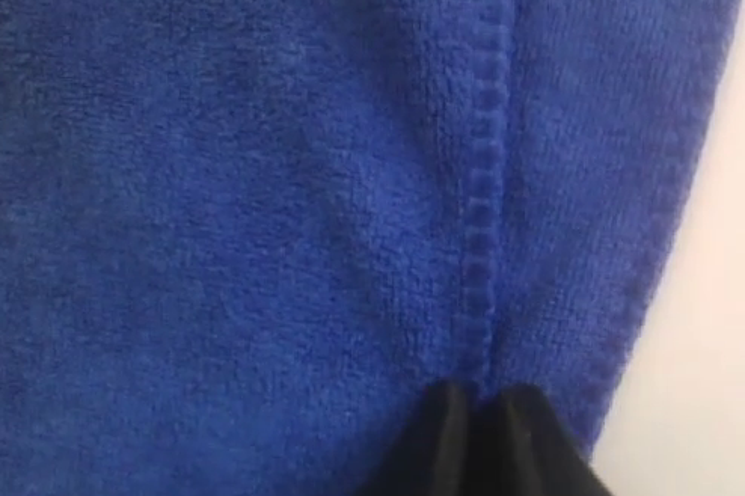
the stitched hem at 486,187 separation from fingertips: 4.2 centimetres
